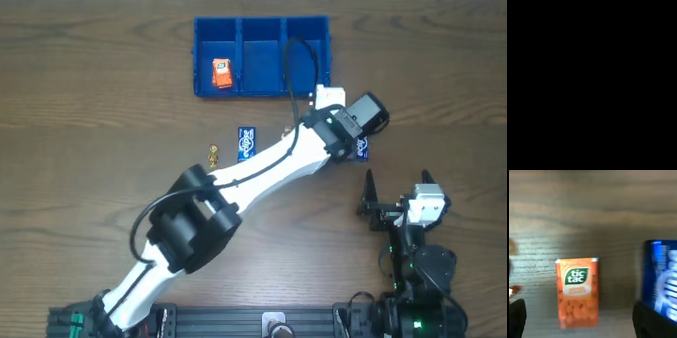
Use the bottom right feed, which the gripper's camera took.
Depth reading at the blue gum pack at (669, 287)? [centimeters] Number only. 13.1
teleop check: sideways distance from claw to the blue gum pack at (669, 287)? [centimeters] right 7.9
